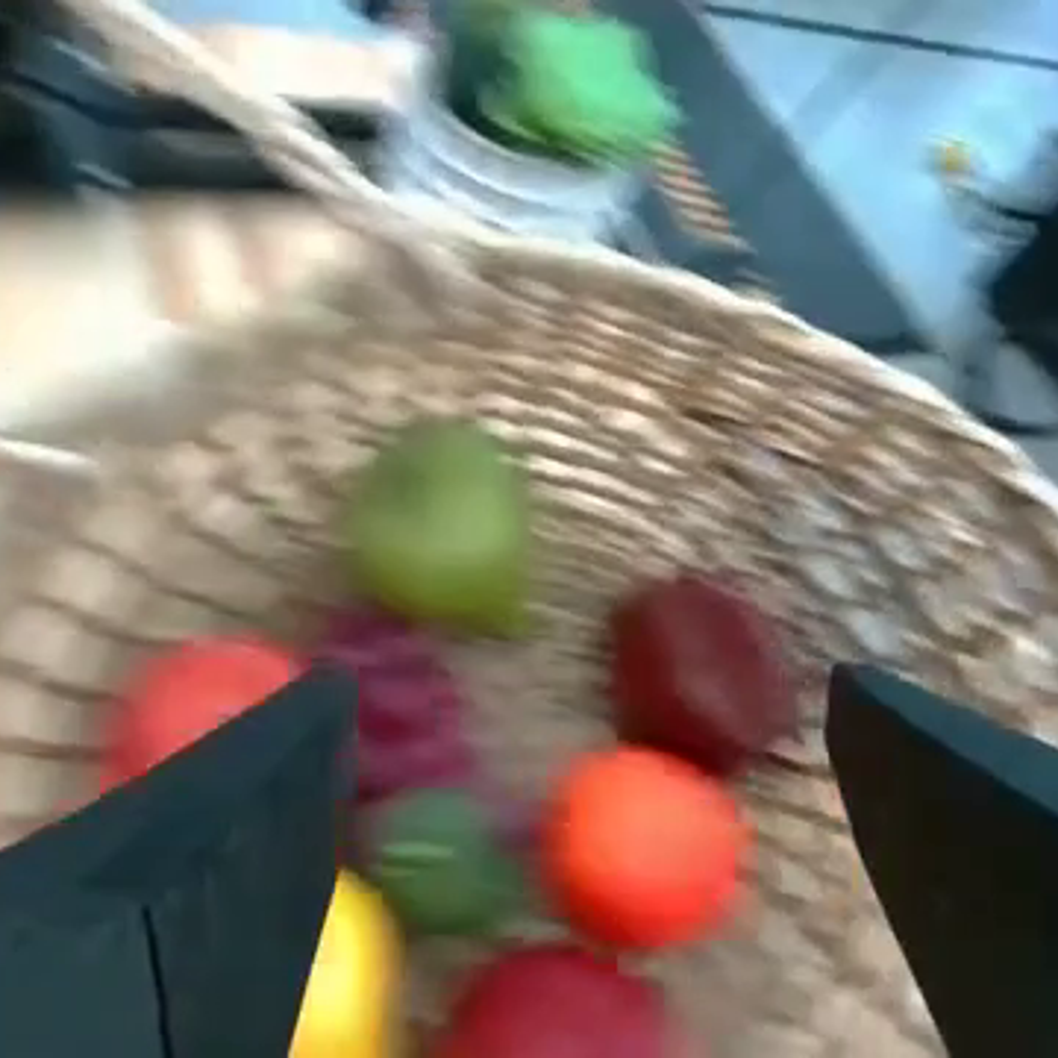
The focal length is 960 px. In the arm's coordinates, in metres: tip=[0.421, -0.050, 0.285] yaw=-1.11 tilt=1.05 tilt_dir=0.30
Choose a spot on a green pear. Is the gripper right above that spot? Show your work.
Green pear: at (442, 530)
Where the gripper would land: (364, 1032)
Offset right in the image ≈ 0.008 m
Offset up in the image ≈ 0.160 m
Image right, in the arm's axes = (cos(yaw), sin(yaw)) = (cos(-1.11), sin(-1.11)) = (0.445, -0.896)
Image up, in the arm's axes = (-sin(yaw), cos(yaw)) = (0.896, 0.445)
Move = offset right · image right + offset up · image up = 0.008 · (0.445, -0.896) + 0.160 · (0.896, 0.445) = (0.147, 0.064) m
New position = tip + move = (0.421, -0.050) + (0.147, 0.064) = (0.568, 0.014) m
Length of the move = √(0.147² + 0.064²) = 0.160 m
Lined up (within 0.02 m)? 0.160 ≥ 0.02, so no
